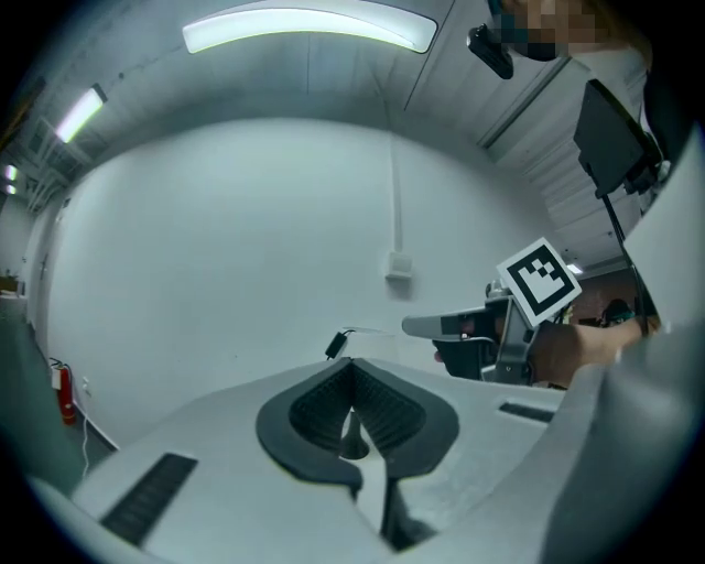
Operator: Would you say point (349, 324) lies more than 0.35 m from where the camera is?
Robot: yes
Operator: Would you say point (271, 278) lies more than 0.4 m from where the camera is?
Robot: yes
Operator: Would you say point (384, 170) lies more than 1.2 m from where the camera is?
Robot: no
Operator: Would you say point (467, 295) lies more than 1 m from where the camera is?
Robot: no
